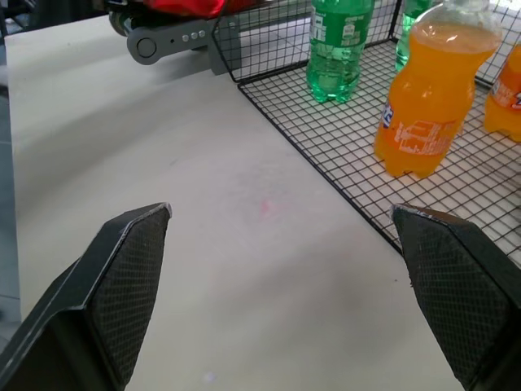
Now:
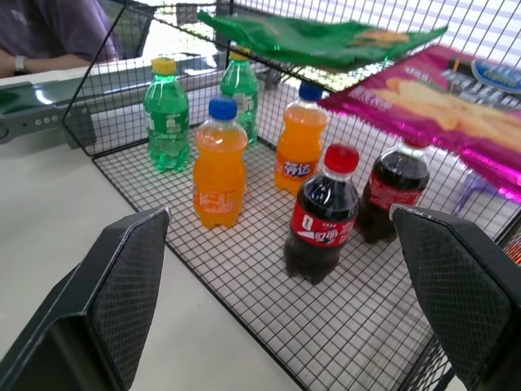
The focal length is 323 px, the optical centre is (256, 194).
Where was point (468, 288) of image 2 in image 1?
on the gripper
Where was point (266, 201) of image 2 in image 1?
[471, 147]
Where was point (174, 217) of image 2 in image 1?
[344, 158]
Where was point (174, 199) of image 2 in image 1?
[341, 136]
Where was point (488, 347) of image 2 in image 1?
on the gripper
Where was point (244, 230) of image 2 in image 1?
[446, 183]
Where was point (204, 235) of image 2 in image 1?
[389, 185]
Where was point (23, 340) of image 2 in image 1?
on the gripper
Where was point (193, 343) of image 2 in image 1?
[398, 336]
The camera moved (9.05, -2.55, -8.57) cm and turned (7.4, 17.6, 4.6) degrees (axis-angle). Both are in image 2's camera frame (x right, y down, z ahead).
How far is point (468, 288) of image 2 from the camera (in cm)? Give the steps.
Match in image 1: it moves with the camera, so can't triangulate
Depth ≈ 6.7 cm
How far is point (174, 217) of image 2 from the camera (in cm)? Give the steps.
Match in image 1: (344, 158)
Lens distortion: small
Without the rotation = (344, 158) rotated by (-7.4, -17.6, -4.6) degrees = (241, 198)
Shift in x = 241 - 174 = 67 px
Pixels from centre = 241 - 256 = -15 px
Depth = (focal length * move right - pixels from centre * move ahead) / shift = (323 * 9.05 - (-15) * (-8.57)) / 67 = (2923.15 - 128.55) / 67 = 2794.6 / 67 = 41.7 cm
